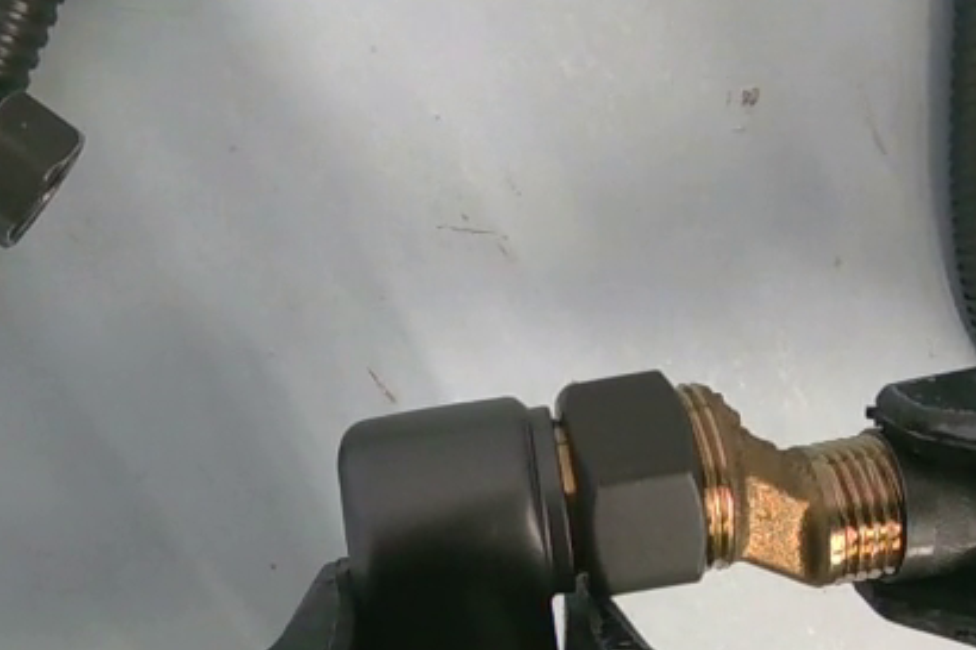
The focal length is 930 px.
What width must the gripper clear to close on the hex nut located at (639, 508)?
=> About 1.5 cm
What's the overall length of the hex nut located at (639, 508)?
=> About 2.7 cm
How far is the hex nut located at (639, 508) from where the picture was taken?
=> About 11.3 cm
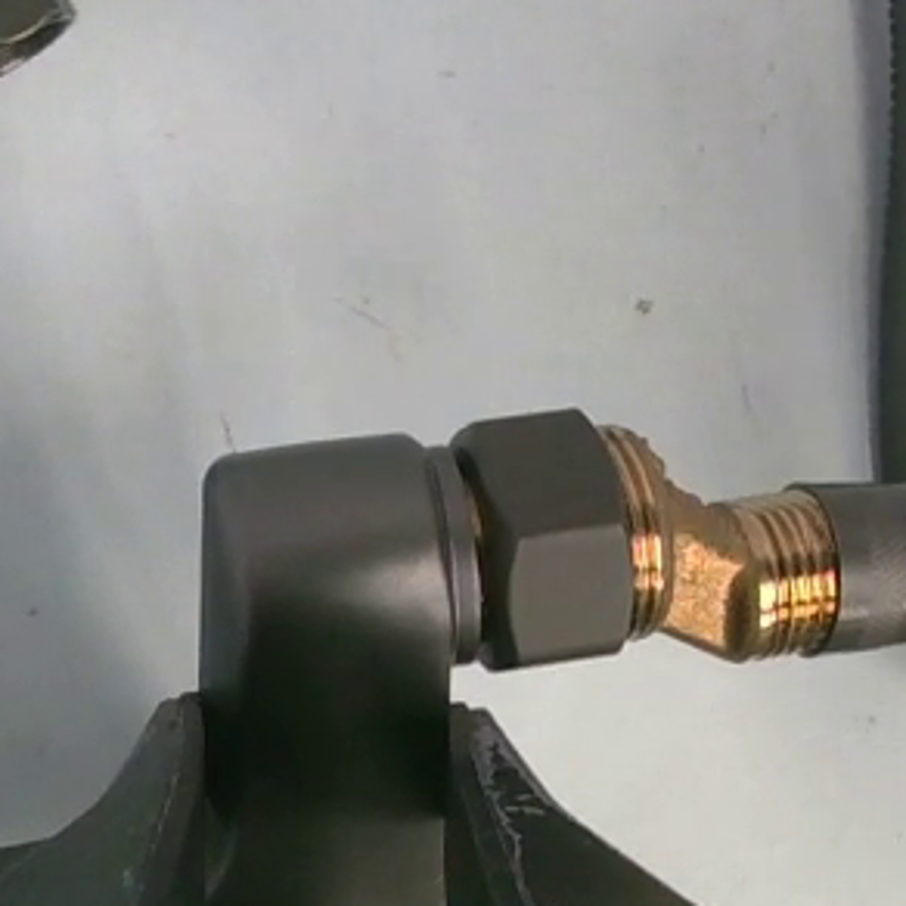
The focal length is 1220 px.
What width must the gripper clear to close on the dark hex nut located at (541, 473)?
=> About 1.6 cm
What's the overall length of the dark hex nut located at (541, 473)?
=> About 2.8 cm
How far is the dark hex nut located at (541, 473) from where the picture was taken?
=> About 13.8 cm
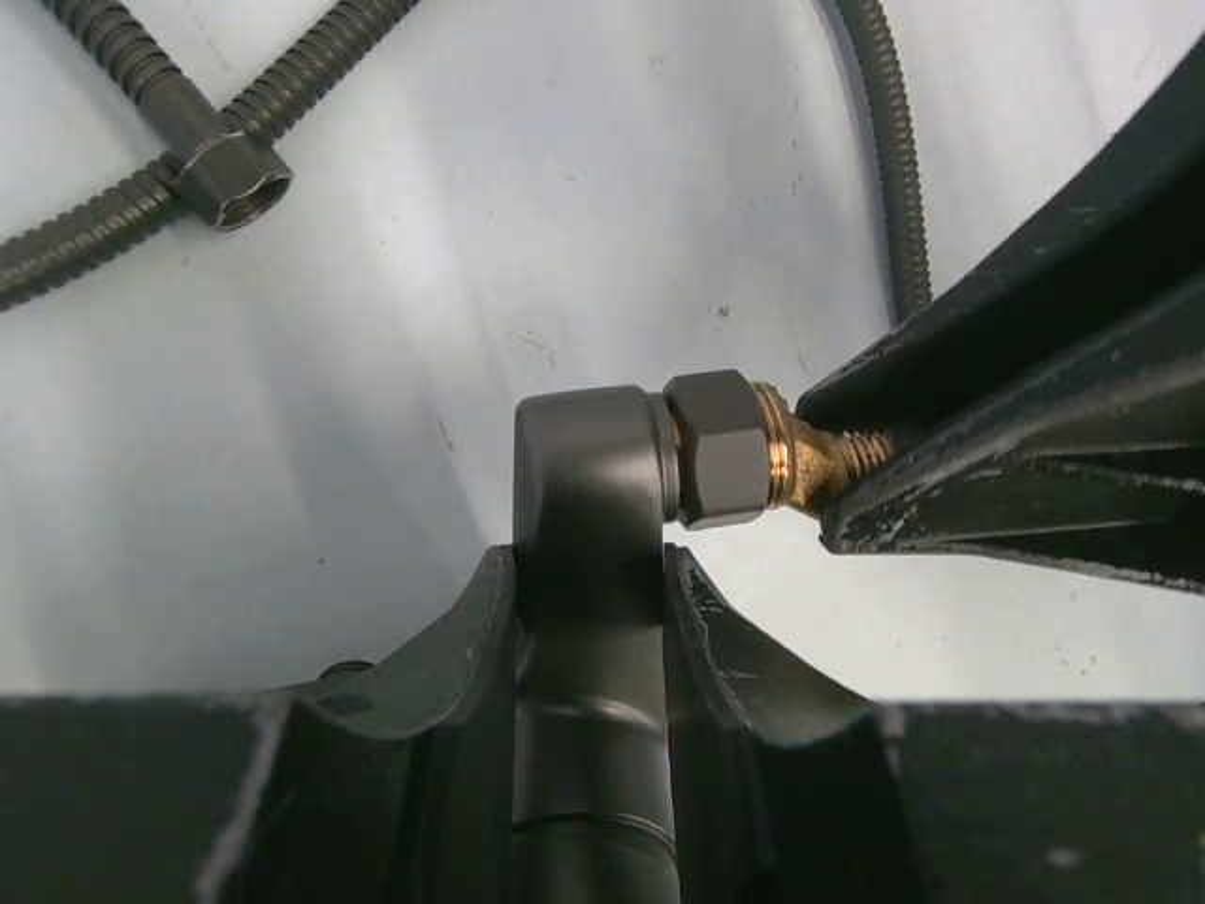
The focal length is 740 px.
How far is the hose located at (85, 236) from where the picture was taken?
=> About 17.1 cm
